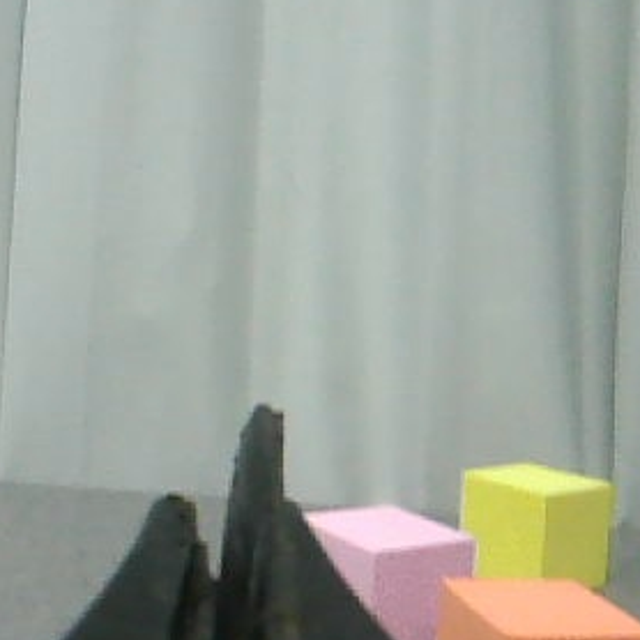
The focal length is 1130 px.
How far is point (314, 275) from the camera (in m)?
0.813
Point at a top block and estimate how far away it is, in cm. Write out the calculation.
Location: (539, 519)
Edges: (460, 516), (609, 529)
Size in the image = sqrt((609 - 460)**2 + (529 - 516)**2) = 150 px
Physical size ~ 8.5 cm
Depth = focal length * physical size / size in the image = 1130 * 8.5 / 150 = 64.0 cm
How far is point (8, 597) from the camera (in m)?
0.580
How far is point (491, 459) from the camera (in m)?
0.809
